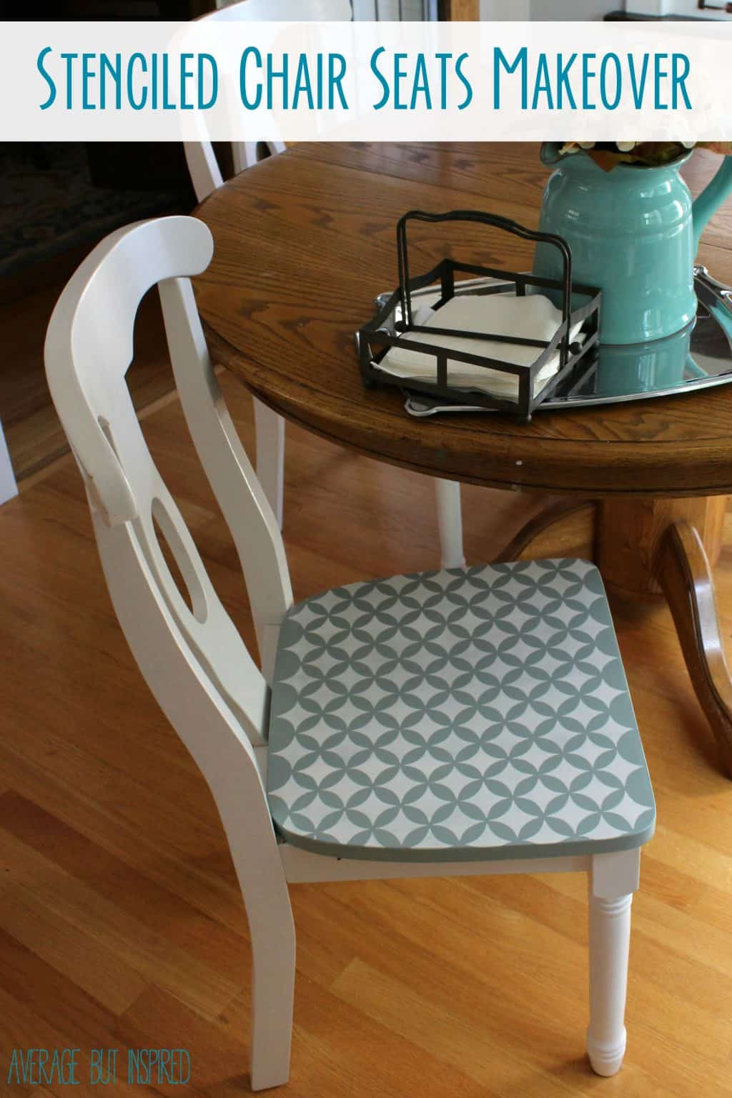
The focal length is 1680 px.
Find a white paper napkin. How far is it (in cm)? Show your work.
Position in the image: (483, 322)
Edge pixels: (377, 364), (580, 324)
Apparent size = √((580 − 377)² + (364 − 324)²) = 207 px
True size ≈ 21.1 cm
Distance from the camera = focal length × true size ÷ apparent size = 1680 × 21.1 ÷ 207 = 171.2 cm
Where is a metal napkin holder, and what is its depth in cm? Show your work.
Position in the image: (446, 271)
Edge pixels: (356, 333), (597, 319)
Apparent size = √((597 − 356)² + (333 − 319)²) = 241 px
True size ≈ 24.7 cm
Distance from the camera = focal length × true size ÷ apparent size = 1680 × 24.7 ÷ 241 = 172.2 cm
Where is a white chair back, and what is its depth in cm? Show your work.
Position in the image: (143, 494)
Edge pixels: (112, 235), (204, 771)
Apparent size = √((204 − 112)² + (771 − 235)²) = 544 px
True size ≈ 52.9 cm
Distance from the camera = focal length × true size ÷ apparent size = 1680 × 52.9 ÷ 544 = 163.4 cm
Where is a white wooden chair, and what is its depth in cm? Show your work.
Position in the image: (349, 672)
Edge pixels: (53, 317), (619, 1061)
Apparent size = √((619 − 53)² + (1061 − 317)²) = 935 px
True size ≈ 97.1 cm
Distance from the camera = focal length × true size ÷ apparent size = 1680 × 97.1 ÷ 935 = 174.5 cm
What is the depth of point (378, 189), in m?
2.250
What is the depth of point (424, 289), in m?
1.887
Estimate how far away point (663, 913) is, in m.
2.107
